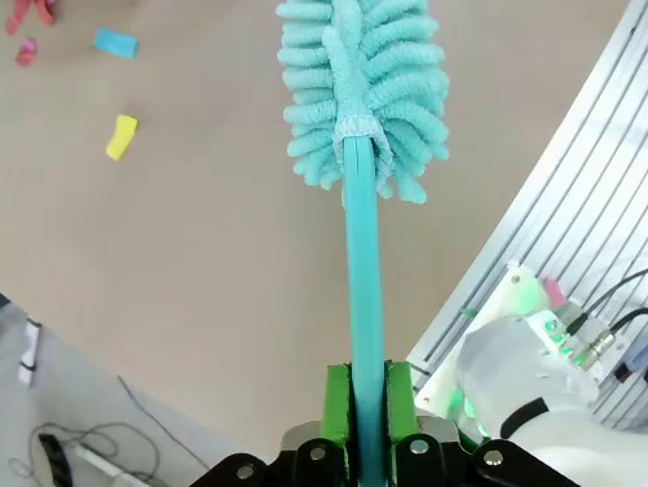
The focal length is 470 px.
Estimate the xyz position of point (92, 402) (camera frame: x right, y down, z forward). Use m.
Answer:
(-0.909, 0.611, 1.612)

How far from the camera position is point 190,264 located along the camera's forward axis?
457 millimetres

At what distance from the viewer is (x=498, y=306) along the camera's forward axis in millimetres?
576

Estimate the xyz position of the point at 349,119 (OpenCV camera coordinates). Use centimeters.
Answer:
(0.8, -3.8, 14.2)

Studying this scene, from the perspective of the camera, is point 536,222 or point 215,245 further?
point 536,222

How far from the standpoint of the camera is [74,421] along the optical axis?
1.656 meters

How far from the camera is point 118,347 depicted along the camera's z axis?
19.38 inches

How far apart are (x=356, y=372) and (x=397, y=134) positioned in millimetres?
80

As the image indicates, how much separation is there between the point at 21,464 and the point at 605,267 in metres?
2.499

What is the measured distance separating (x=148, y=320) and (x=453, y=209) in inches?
13.16

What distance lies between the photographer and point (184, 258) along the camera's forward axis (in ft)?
1.492

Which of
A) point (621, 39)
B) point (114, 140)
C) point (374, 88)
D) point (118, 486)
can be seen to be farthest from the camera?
point (118, 486)

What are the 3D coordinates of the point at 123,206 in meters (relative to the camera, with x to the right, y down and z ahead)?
(-0.203, -0.038, 0.446)

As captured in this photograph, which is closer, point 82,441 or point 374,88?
point 374,88

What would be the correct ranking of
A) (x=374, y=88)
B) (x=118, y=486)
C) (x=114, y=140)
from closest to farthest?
(x=374, y=88) → (x=114, y=140) → (x=118, y=486)

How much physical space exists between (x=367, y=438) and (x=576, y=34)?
411mm

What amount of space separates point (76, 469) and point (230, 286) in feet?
6.254

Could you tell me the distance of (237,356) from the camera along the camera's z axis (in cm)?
48.1

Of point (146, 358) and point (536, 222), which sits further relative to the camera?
point (536, 222)

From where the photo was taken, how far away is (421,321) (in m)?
0.453

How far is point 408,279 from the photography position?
17.42 inches

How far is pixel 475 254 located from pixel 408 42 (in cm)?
30.8

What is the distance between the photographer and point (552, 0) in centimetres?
35.8
